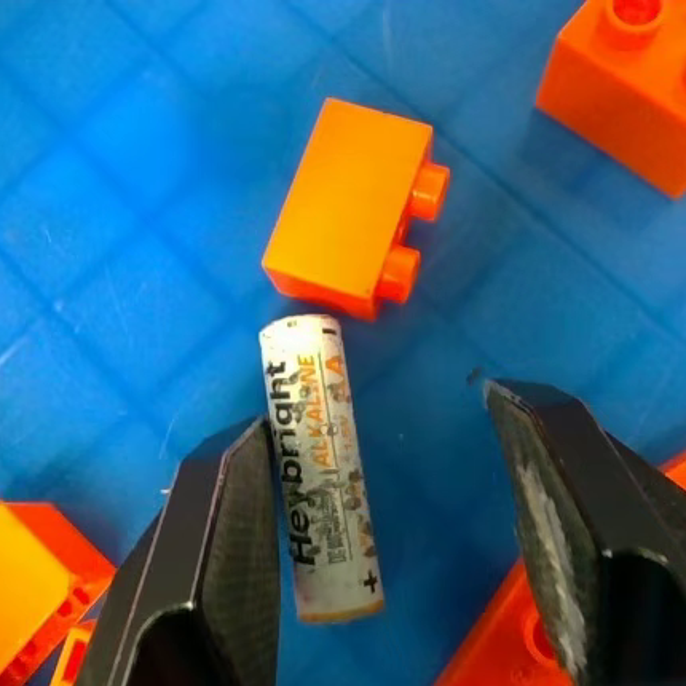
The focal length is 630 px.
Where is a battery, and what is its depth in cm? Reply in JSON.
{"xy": [337, 578], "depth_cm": 9.9}
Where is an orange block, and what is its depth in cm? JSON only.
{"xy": [337, 254], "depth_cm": 10.1}
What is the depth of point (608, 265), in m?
0.115
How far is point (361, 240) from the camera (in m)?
0.101
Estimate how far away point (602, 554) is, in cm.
6.3
